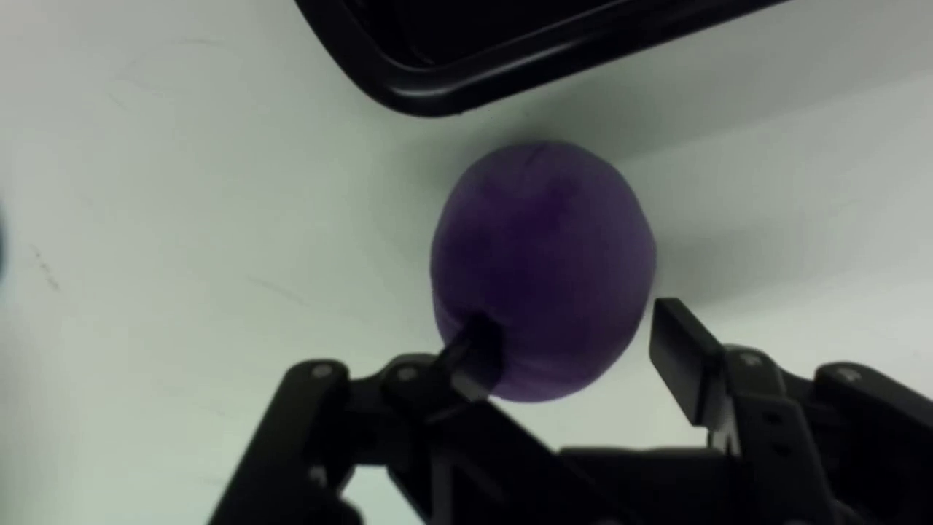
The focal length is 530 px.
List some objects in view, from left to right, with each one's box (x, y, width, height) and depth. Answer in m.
- black plastic tray: [296, 0, 488, 116]; 0.179 m
- purple ball: [431, 142, 224, 260]; 0.144 m

